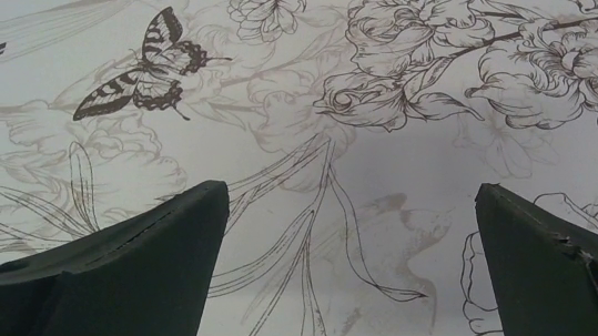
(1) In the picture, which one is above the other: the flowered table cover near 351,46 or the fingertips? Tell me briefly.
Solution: In the picture, the flowered table cover near 351,46 is above the fingertips.
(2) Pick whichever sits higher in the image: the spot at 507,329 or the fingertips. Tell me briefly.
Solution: In the image, the fingertips appear higher than the spot at 507,329.
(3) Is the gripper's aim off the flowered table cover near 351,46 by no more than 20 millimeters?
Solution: no
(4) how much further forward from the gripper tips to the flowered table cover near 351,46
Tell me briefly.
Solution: The flowered table cover near 351,46: 133 millimeters.
